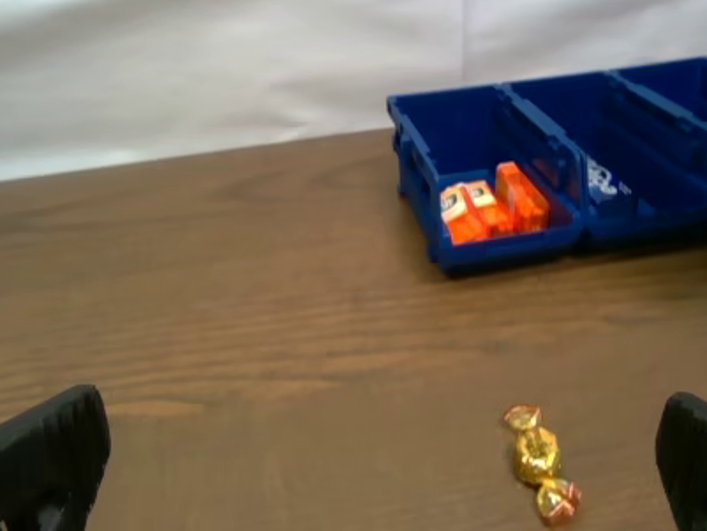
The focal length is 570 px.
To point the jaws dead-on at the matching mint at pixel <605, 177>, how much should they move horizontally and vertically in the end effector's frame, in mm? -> 161 millimetres to the right / 98 millimetres down
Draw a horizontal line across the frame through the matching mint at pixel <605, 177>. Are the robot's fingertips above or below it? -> Below
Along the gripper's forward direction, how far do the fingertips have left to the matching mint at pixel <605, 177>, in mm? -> Roughly 351 millimetres
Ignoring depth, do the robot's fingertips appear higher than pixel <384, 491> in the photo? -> Yes
